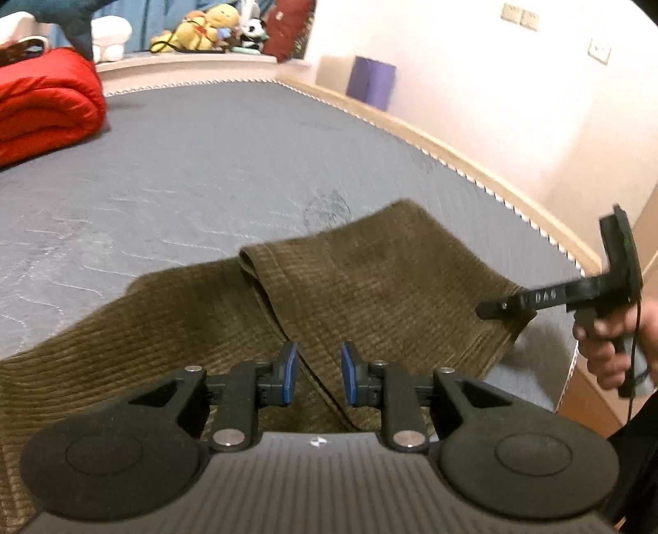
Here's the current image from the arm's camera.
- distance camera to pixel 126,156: 45.2 cm
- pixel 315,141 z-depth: 65.0 cm
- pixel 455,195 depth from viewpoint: 60.5 cm
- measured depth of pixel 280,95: 98.1 cm
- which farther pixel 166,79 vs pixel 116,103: pixel 166,79
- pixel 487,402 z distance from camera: 7.2 cm
